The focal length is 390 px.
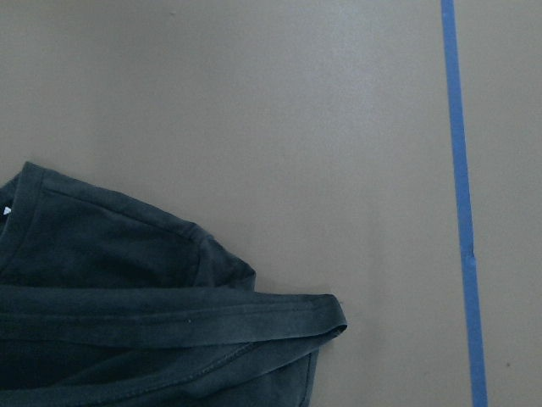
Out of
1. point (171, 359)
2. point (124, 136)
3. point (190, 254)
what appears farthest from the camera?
point (124, 136)

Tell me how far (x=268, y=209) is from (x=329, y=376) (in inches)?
4.77

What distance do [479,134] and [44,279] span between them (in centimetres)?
32.9

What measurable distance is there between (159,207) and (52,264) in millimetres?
82

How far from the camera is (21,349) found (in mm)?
254

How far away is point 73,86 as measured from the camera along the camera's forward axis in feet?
0.966

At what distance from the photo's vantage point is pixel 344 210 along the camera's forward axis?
28.2 cm

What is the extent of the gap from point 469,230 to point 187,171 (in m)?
0.207

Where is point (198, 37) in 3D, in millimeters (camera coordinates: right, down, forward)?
(-57, -128, 304)

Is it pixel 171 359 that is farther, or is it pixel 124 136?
pixel 124 136

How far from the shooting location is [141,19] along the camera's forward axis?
30.6cm

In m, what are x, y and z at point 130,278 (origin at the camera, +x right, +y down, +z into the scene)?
(-0.097, 0.053, 0.270)

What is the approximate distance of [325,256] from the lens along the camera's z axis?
0.276 m

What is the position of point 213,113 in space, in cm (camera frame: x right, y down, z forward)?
(-4.4, -6.7, 29.4)

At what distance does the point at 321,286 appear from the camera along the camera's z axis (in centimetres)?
27.3

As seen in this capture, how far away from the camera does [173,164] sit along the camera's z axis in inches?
11.31

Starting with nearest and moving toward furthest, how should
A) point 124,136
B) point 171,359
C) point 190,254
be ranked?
point 171,359
point 190,254
point 124,136

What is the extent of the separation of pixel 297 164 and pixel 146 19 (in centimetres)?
16.5

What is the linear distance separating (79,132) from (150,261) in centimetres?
11.1

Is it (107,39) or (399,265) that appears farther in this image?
(107,39)

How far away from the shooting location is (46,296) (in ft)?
0.836

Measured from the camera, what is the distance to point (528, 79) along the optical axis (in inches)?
11.71

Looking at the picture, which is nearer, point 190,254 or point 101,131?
point 190,254
